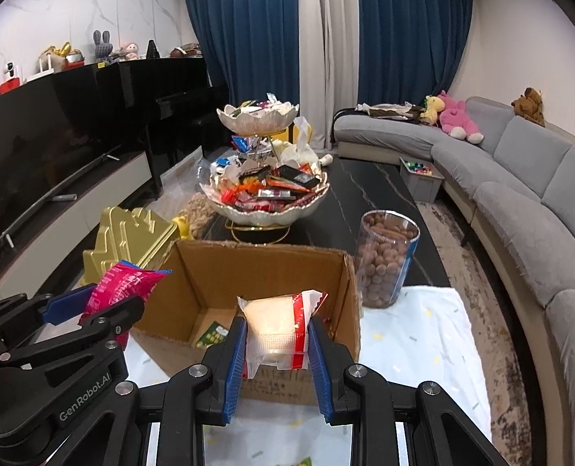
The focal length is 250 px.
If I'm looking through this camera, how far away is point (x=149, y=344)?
21.4 centimetres
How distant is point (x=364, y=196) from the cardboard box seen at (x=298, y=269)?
51.7 centimetres
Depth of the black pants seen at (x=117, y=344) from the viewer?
not in the image
